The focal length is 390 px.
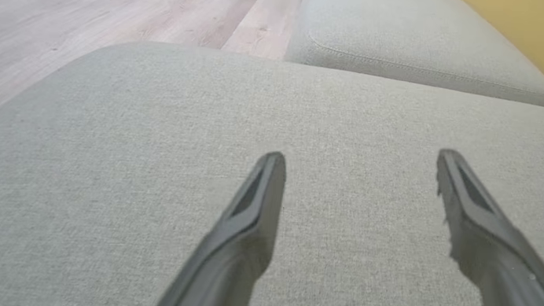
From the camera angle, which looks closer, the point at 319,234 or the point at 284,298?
the point at 284,298

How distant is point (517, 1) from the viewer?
0.958 meters

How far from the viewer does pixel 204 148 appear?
331mm

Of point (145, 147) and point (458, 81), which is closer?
point (145, 147)

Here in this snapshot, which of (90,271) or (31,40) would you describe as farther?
(31,40)

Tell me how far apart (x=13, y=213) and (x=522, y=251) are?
0.292m

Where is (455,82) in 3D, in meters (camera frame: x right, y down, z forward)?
(0.345, -0.133, 0.673)

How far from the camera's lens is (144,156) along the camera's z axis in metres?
0.320

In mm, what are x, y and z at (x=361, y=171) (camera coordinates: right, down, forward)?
(74, 16, 315)

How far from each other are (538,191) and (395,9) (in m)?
0.648

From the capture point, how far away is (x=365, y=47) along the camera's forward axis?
68.2 centimetres

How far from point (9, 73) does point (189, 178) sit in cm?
105.7

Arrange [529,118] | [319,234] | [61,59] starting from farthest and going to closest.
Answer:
1. [61,59]
2. [529,118]
3. [319,234]

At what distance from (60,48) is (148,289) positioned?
1.250m

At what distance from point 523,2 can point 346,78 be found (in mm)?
800

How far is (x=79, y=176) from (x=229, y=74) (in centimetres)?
20.4

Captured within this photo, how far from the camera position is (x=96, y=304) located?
227 mm

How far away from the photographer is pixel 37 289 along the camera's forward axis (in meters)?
0.233

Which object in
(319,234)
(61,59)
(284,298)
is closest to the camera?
(284,298)

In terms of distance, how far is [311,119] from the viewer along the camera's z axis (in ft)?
1.243

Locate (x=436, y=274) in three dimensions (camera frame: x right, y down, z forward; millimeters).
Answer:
(108, 82, 244)

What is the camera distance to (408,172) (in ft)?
1.047

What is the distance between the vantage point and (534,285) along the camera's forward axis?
5.8 centimetres
